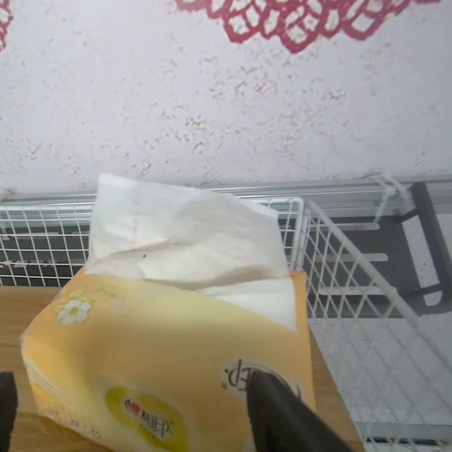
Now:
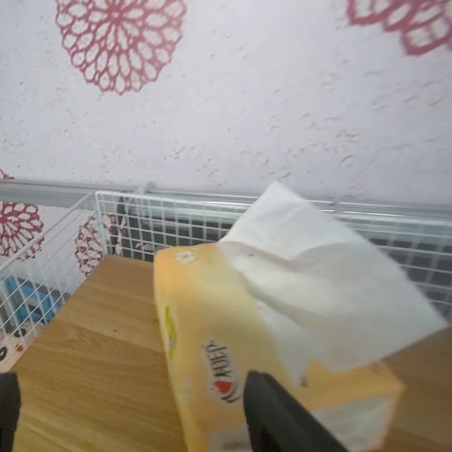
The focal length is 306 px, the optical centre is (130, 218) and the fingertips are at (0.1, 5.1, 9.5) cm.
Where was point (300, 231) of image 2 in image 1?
[153, 217]
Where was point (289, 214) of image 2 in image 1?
[136, 202]
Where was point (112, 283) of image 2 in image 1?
out of view
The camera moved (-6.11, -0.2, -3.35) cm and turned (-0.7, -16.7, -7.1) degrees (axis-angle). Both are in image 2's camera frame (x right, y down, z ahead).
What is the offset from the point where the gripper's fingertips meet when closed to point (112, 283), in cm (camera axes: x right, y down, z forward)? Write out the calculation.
In image 1: out of view, so can't triangulate
Depth by eye ≈ 29.5 cm
Right of the camera ≈ -1.8 cm
Down from the camera ≈ 5.8 cm
Offset = (right, down, depth) − fingertips = (-1.8, 5.8, 29.5) − (0.1, 5.1, 9.5) = (-1.9, 0.7, 20.0) cm
Between the fingers? no
